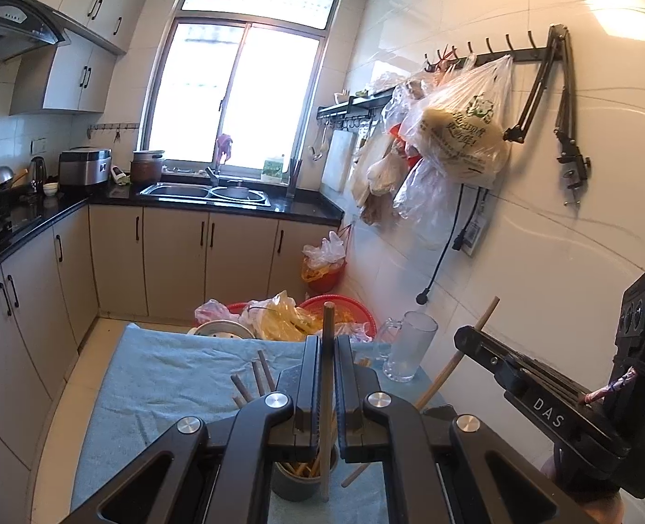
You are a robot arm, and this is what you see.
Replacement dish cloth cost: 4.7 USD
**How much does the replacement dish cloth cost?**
The replacement dish cloth costs 4.7 USD.

**Tell me how far it is between the surface at (463, 227) and the surface at (380, 237). Use inches.**
About 18.6in, straight-line.

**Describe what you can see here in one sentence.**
A kitchen with beige cabinets and dark counters, plastic bags hanging on a tiled wall, and a blue-covered table with wooden sticks in a container in front of your black gripper.

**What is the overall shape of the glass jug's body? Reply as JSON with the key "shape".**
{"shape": "cylindrical"}

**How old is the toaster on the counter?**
Can't tell from the photo.

**What is the distance between the camera and the surface at (498, 448)? Use inches.**
Approximately 2.0in.

